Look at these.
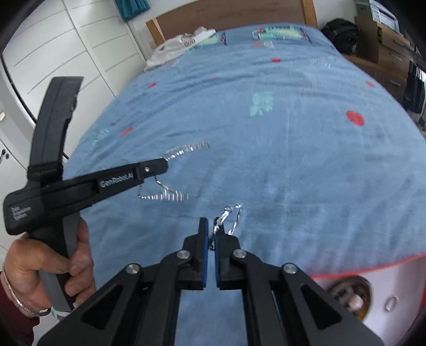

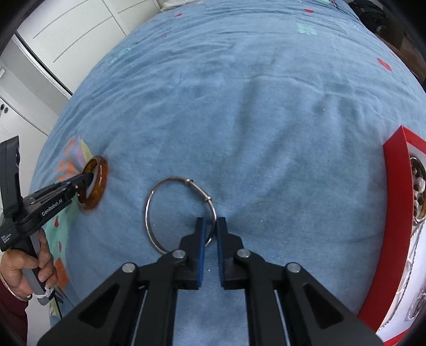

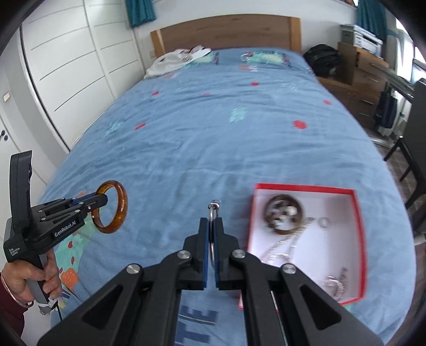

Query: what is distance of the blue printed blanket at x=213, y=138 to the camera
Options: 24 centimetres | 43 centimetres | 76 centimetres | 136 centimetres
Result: 43 centimetres
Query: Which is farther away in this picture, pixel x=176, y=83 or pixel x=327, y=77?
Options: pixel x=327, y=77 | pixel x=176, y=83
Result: pixel x=327, y=77
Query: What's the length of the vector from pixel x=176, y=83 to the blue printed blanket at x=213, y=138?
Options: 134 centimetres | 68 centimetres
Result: 68 centimetres
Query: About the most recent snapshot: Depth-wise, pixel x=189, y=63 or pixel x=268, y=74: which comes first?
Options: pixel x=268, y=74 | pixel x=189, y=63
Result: pixel x=268, y=74
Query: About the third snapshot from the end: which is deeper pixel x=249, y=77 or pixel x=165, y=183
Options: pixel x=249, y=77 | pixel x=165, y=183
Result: pixel x=249, y=77
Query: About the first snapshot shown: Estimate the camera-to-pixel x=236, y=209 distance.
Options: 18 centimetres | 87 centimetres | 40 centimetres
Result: 18 centimetres
